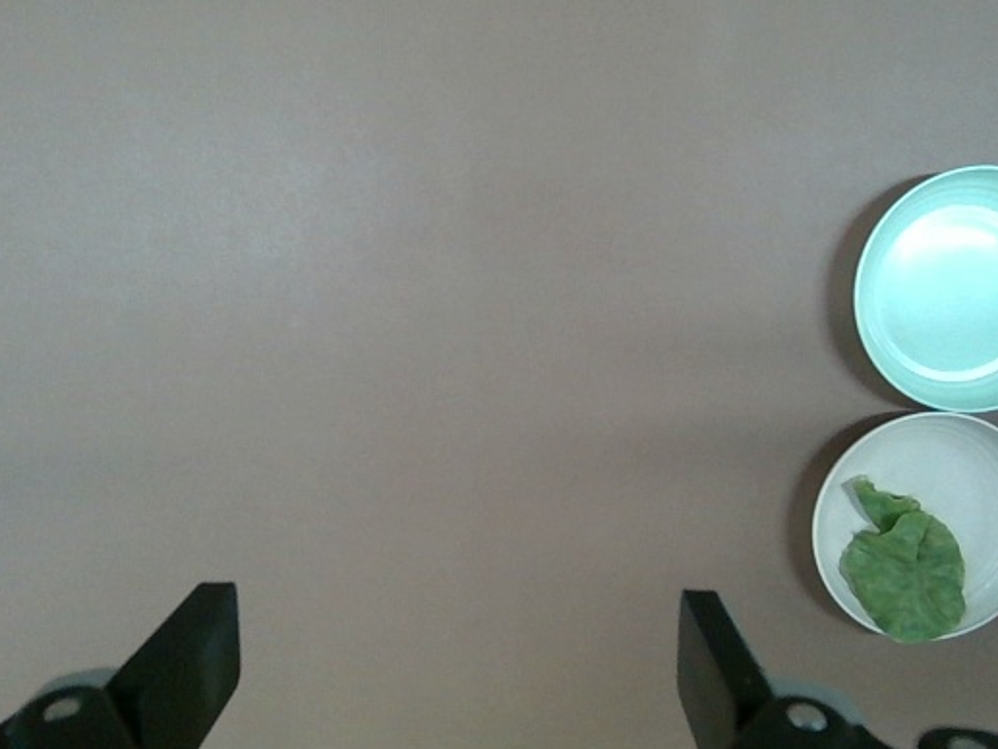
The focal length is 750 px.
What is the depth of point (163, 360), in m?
0.63
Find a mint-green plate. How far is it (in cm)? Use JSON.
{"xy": [975, 287], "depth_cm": 61.5}
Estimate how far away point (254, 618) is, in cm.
65.4
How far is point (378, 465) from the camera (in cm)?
63.8
